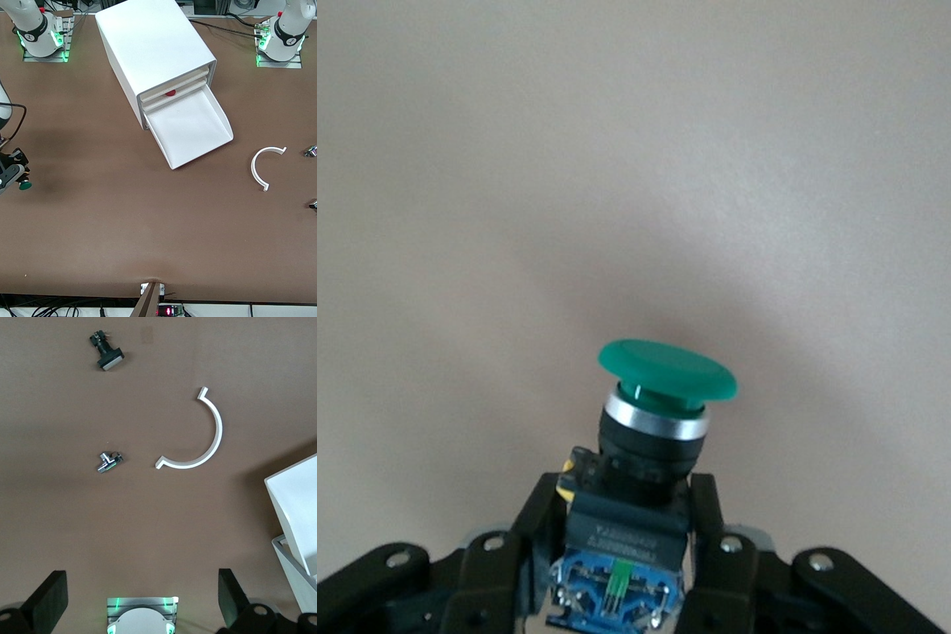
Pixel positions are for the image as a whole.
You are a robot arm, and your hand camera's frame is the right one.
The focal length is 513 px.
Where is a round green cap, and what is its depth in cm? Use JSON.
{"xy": [669, 369], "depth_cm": 13.5}
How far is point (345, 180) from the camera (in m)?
0.365
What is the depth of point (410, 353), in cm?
37.5
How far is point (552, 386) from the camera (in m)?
0.363
